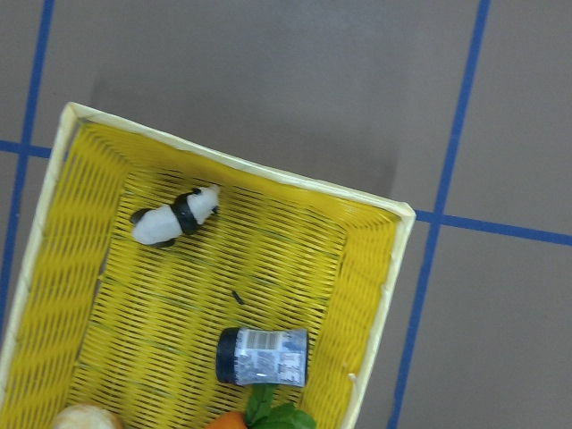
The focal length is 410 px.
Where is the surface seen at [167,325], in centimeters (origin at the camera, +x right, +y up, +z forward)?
(-10.9, -10.4, 37.9)

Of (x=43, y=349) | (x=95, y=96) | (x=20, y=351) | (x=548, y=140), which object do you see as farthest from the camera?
(x=548, y=140)

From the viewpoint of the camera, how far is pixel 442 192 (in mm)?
391

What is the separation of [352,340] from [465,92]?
0.819ft

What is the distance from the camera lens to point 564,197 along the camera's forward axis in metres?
0.400

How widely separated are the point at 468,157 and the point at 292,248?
18.7 centimetres

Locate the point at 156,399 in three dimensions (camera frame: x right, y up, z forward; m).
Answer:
(-0.120, -0.173, 0.383)

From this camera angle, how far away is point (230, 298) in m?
0.380

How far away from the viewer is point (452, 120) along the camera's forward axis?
1.267 ft

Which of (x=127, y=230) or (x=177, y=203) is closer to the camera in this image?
(x=177, y=203)

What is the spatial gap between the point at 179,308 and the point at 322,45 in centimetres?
27.3

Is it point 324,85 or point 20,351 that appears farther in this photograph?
point 324,85

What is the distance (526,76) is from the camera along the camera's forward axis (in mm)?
387

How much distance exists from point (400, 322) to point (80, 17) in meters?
0.401

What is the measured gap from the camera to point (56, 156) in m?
0.289

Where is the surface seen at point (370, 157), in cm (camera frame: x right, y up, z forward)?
(7.8, 5.1, 38.4)

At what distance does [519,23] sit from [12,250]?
50.8cm

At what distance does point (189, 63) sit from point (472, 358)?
388 mm

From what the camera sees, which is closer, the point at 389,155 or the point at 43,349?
the point at 43,349

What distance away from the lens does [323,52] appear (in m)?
0.373

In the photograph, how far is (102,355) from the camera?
1.243 ft

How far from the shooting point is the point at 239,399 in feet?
1.257

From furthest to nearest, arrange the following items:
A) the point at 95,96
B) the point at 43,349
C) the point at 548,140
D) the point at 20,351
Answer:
the point at 548,140 > the point at 95,96 > the point at 43,349 > the point at 20,351
